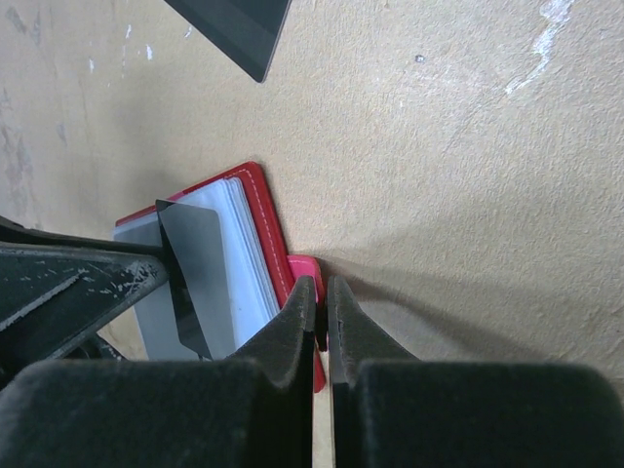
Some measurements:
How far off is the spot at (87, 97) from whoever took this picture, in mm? 277 millimetres.
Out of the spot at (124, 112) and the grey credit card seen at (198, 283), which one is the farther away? The spot at (124, 112).
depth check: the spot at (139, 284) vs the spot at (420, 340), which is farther The spot at (139, 284).
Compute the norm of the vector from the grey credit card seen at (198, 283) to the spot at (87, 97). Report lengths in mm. 156 millimetres.
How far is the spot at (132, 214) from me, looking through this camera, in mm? 256 millimetres.
